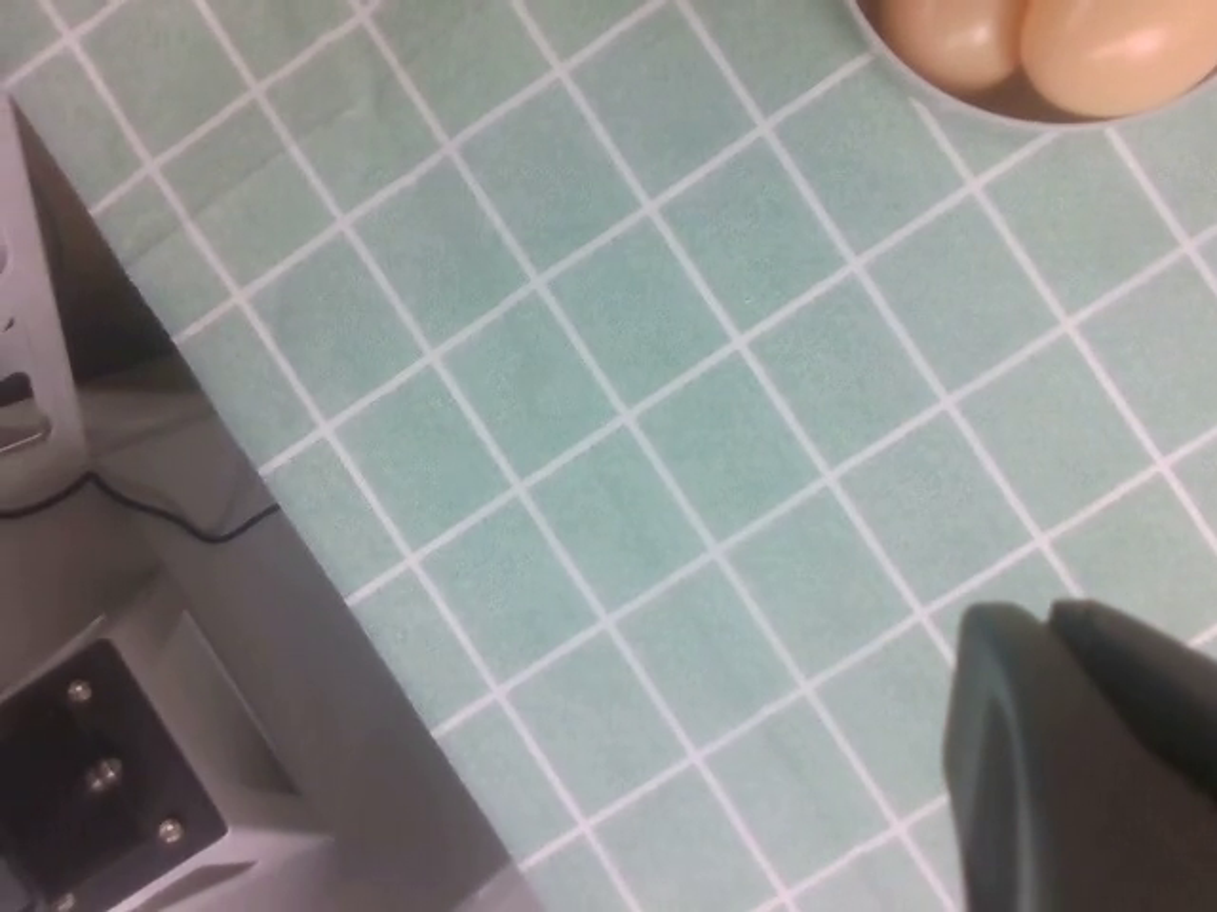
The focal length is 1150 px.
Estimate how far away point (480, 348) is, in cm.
34.4
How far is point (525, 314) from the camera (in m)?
0.342
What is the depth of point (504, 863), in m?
0.382
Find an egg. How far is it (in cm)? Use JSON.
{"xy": [961, 42], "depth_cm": 28.7}
